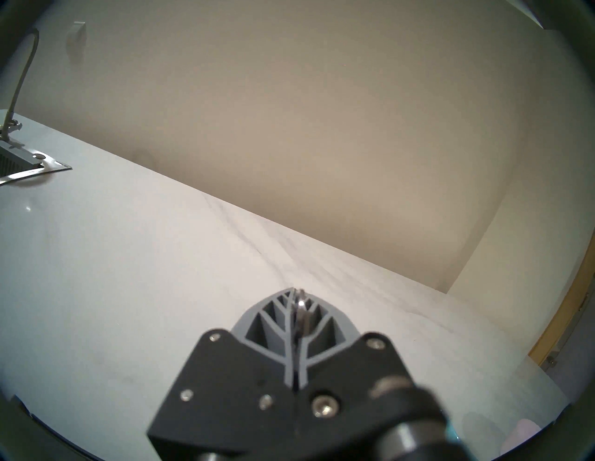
The distance between the lens and point (215, 181) is 890 mm.
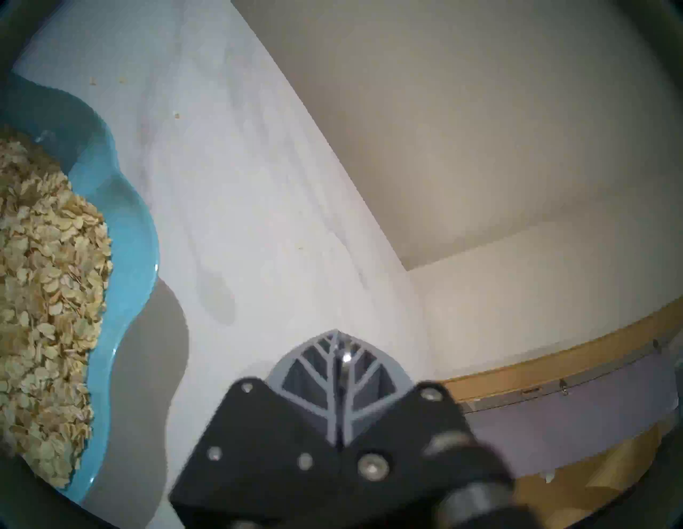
The distance between the lens and point (173, 196) is 223 mm.
